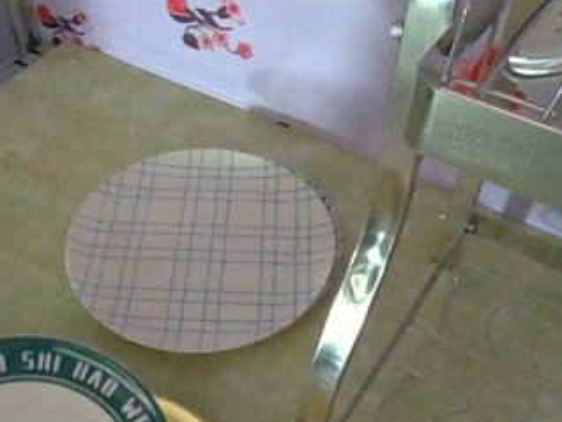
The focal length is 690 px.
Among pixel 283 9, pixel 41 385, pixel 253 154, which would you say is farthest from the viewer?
pixel 253 154

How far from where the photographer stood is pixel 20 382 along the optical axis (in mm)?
420

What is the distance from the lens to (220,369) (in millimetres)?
578

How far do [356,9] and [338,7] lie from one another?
0.018m

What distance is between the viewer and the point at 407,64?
303 millimetres

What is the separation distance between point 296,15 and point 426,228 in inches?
9.79

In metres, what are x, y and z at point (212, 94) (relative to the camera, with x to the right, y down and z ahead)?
(-0.083, -0.138, 0.837)

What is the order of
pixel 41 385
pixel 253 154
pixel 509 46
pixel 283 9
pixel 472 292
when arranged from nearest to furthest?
pixel 509 46
pixel 41 385
pixel 472 292
pixel 283 9
pixel 253 154

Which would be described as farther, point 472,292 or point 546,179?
point 472,292

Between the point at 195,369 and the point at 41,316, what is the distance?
0.155 meters

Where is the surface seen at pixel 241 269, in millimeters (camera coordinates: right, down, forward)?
(-37, 55, 637)

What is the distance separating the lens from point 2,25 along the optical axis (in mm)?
918

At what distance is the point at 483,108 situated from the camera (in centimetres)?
24.8

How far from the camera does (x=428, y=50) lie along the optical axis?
0.293 m

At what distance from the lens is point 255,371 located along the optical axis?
0.578m

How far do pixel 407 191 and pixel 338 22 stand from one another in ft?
1.237

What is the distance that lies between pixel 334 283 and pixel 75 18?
0.508 metres

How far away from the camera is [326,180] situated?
743 mm

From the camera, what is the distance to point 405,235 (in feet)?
2.268

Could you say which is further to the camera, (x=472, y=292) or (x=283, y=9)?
(x=283, y=9)

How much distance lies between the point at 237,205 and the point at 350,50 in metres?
0.187

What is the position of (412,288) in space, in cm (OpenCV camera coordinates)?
(12.1, 7.3, 64.8)

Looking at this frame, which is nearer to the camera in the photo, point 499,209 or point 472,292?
point 472,292
